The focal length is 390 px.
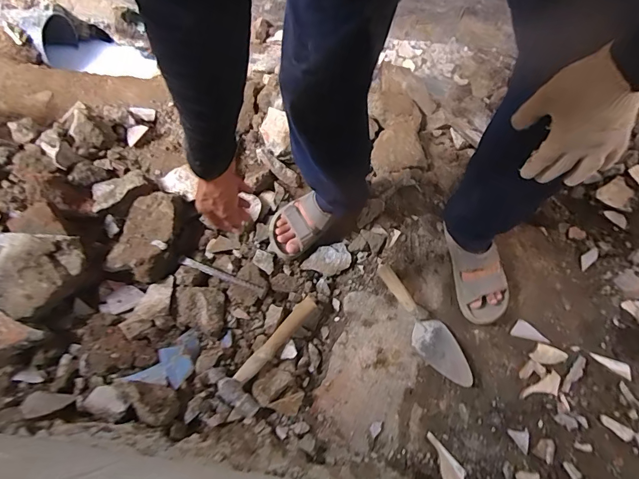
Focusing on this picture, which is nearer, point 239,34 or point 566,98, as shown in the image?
point 239,34

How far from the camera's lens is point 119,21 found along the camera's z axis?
133.1cm

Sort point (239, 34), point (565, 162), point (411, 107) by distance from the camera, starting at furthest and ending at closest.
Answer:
point (411, 107)
point (565, 162)
point (239, 34)

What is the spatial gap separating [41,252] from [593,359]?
1240 mm

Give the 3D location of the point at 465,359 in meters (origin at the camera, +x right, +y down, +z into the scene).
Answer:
(0.331, 0.273, 0.888)

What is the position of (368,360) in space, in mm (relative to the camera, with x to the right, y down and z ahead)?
(112, 274, 886)

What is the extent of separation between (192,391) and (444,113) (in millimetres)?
952

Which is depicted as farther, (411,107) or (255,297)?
(411,107)

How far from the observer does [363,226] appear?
3.285 ft

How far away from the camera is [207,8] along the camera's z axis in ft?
1.126

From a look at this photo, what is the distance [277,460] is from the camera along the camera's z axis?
73.8cm

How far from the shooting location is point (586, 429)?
0.850 m

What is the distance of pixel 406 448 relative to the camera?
2.697 feet

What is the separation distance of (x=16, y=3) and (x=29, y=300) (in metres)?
1.073

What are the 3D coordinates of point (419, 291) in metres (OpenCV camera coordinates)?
(0.240, 0.126, 0.945)

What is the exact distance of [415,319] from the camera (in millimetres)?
918

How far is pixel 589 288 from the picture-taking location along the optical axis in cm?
96.6

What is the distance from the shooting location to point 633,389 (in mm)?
896

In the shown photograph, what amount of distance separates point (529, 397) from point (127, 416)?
0.859 m

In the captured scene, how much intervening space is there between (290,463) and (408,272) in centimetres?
49.1

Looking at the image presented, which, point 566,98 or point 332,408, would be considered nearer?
point 566,98

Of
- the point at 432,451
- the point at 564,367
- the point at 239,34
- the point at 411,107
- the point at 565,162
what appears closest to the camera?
the point at 239,34

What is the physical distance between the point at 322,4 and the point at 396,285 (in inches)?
23.38
